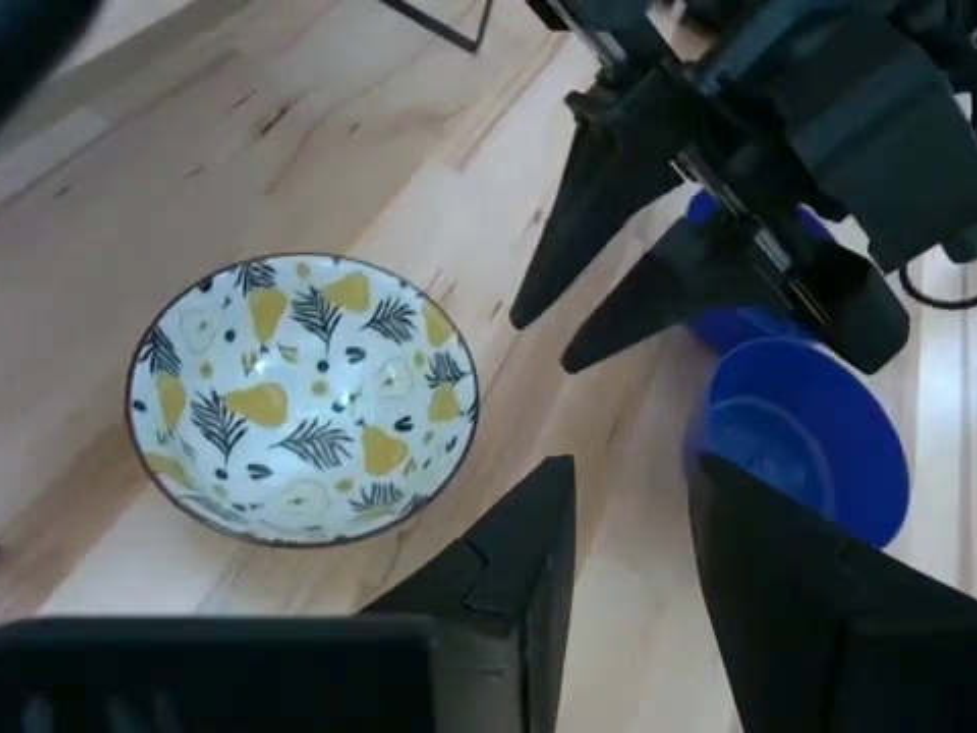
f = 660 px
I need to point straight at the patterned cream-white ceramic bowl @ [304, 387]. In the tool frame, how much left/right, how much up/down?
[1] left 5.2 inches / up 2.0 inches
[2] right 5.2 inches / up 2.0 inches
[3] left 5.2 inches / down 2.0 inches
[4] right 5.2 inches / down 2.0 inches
[3] left 5.2 inches / down 2.0 inches

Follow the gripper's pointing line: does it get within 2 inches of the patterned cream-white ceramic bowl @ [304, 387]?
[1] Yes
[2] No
[2] No

